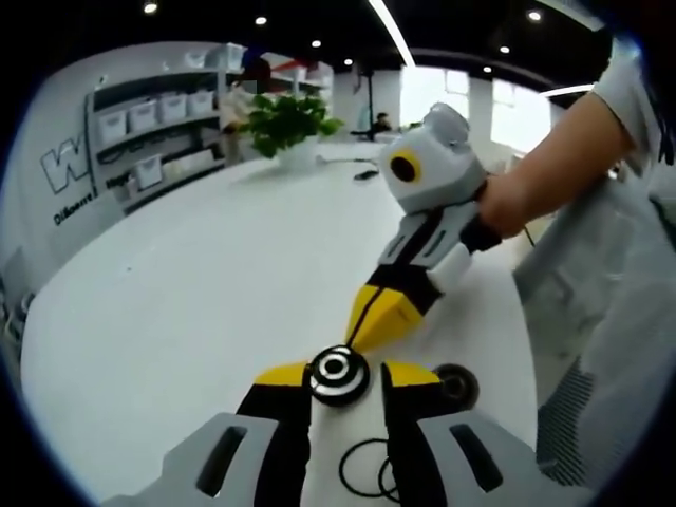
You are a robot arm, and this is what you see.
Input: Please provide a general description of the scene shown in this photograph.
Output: The photograph shows a large white table in a bright indoor workspace, viewed through a wide-angle lens from a gripper with yellow-tipped fingers. A person's hand holds a second, similar gripper, and small round objects and a thin black loop lie near the fingers. Shelves with white bins, a leafy green plant and windows are visible in the background.
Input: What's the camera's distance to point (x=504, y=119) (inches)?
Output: 116.3
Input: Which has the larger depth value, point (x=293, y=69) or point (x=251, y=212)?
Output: point (x=293, y=69)
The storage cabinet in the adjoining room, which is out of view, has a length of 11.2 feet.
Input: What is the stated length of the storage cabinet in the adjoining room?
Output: 11.2 feet
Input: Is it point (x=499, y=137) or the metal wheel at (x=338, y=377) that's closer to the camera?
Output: metal wheel at (x=338, y=377)
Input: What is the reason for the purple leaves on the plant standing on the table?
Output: The leaves of the plant are green rather than purple.
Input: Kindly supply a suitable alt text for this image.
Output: Two yellow-tipped grippers meet at a small round black and silver object above a white table.
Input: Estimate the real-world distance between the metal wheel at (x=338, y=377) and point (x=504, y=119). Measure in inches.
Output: 202.9
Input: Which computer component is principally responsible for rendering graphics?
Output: The graphics processing unit (GPU)
